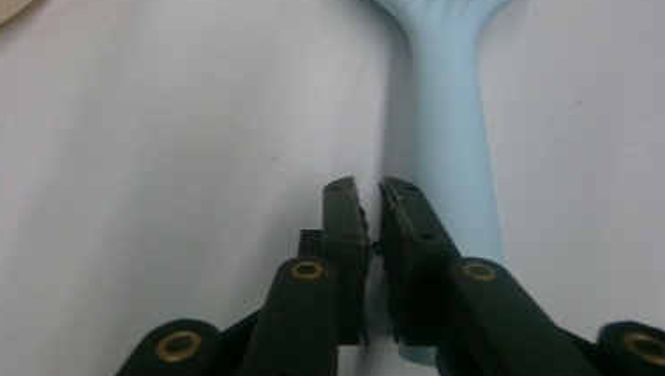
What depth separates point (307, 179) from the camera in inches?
4.90

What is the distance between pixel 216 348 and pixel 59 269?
3.42 inches

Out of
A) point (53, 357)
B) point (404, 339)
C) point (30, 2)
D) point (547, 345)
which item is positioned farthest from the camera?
point (30, 2)

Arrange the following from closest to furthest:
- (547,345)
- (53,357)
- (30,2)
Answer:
(547,345) → (53,357) → (30,2)

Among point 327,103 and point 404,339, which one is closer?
point 404,339

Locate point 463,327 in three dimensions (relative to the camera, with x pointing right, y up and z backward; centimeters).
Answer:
(2.1, -2.3, -6.2)

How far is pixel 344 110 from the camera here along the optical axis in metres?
0.13

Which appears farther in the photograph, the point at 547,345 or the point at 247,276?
the point at 247,276

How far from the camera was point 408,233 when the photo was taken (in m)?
0.08

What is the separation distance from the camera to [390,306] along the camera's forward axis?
0.270 ft

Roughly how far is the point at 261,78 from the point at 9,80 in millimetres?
82

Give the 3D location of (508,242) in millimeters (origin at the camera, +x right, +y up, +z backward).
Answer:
(58, -18, -125)

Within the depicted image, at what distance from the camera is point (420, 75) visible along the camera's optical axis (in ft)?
0.41

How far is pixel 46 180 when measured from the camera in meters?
0.12

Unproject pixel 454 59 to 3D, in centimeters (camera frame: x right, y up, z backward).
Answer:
(3.9, 4.1, -12.2)

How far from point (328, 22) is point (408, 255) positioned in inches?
3.81

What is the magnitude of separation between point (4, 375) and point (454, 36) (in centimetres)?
16.8

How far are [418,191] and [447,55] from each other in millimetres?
55

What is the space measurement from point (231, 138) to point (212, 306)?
53 mm

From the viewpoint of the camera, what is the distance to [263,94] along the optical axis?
0.13 metres

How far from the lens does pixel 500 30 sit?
14.0cm

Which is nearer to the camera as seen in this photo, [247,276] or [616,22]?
[247,276]

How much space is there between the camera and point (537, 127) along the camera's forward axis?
134 mm
